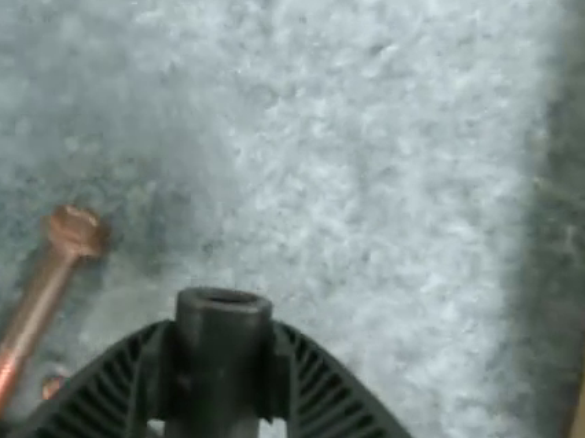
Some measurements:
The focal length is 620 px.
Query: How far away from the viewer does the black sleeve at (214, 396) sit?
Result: about 4.5 inches
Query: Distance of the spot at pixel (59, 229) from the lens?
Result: about 6.5 inches
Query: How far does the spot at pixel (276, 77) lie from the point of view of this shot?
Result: about 7.0 inches
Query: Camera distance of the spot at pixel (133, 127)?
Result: about 7.0 inches
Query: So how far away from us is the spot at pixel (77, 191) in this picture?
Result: about 7.0 inches
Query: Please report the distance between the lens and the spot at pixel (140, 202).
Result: about 6.9 inches
